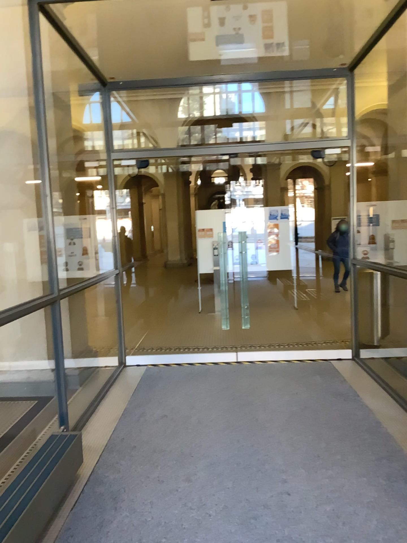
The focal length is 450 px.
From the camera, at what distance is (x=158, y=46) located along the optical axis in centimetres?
402

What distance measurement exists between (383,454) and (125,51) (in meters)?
3.83

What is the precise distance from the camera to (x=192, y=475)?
288 centimetres

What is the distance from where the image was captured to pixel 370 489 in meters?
2.62

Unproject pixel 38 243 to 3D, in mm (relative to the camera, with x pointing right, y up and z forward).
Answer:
(-1670, 219, 4574)

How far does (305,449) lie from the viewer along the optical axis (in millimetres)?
3121

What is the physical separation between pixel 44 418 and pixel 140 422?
802mm

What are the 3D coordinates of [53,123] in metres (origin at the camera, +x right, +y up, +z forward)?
(-1.48, 1.41, 4.45)

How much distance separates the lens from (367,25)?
12.5 ft

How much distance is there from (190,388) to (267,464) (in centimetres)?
158

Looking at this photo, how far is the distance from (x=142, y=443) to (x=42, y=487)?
1101 mm

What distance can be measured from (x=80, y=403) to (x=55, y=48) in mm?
3381

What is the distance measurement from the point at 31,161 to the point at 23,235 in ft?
2.42

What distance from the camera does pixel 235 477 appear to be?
2.83 m

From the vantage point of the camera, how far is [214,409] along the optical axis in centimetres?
390

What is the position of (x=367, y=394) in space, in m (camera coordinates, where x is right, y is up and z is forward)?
(1.46, -1.15, 4.00)

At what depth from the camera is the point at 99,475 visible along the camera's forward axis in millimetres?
2914

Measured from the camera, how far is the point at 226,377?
4676 mm
